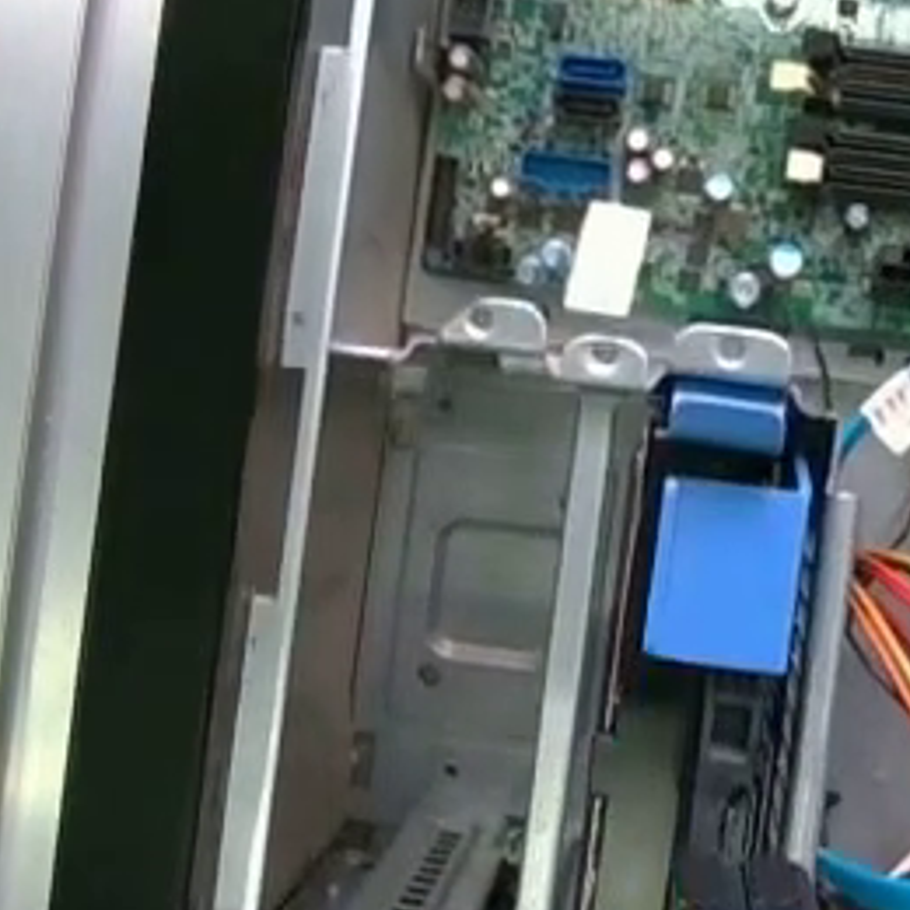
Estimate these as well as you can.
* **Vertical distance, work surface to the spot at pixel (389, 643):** 0 in
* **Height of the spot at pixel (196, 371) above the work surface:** 7 in
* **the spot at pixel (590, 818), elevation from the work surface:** 6 in
